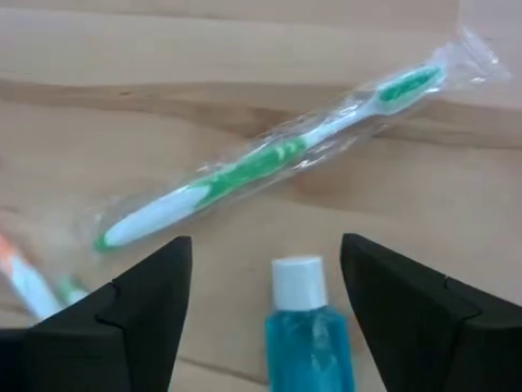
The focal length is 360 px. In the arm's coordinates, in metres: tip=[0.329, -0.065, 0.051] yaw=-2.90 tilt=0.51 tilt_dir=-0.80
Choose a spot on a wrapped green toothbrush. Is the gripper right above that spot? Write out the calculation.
Wrapped green toothbrush: at (269, 164)
Going straight down, the gripper lands at: (296, 242)
Gap right in the image ≈ -0.012 m
Gap up in the image ≈ 0.037 m
Image right, in the arm's axes = (cos(yaw), sin(yaw)) = (cos(-2.90), sin(-2.90)) = (-0.971, -0.239)
Image up, in the arm's axes = (-sin(yaw), cos(yaw)) = (0.239, -0.971)
Move = gap right * image right + gap up * image up = -0.012 * (-0.971, -0.239) + 0.037 * (0.239, -0.971) = (0.020, -0.033) m
Target = tip + move = (0.329, -0.065) + (0.020, -0.033) = (0.349, -0.098) m
Length of the move = sqrt(0.020^2 + (-0.033)^2) = 0.039 m
Lined up (within 0.02 m)? 0.039 >= 0.02, so no
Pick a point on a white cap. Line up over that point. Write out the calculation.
White cap: at (299, 285)
Going straight down, the gripper lands at: (296, 242)
Gap right in the image ≈ 0.003 m
Gap up in the image ≈ -0.017 m
Image right, in the arm's axes = (cos(yaw), sin(yaw)) = (cos(-2.90), sin(-2.90)) = (-0.971, -0.239)
Image up, in the arm's axes = (-sin(yaw), cos(yaw)) = (0.239, -0.971)
Move = gap right * image right + gap up * image up = 0.003 * (-0.971, -0.239) + (-0.017) * (0.239, -0.971) = (-0.007, 0.016) m
Target = tip + move = (0.329, -0.065) + (-0.007, 0.016) = (0.322, -0.049) m
Length of the move = sqrt((-0.007)^2 + 0.016^2) = 0.017 m
Lined up already (within 0.02 m)? 0.017 < 0.02, so yes
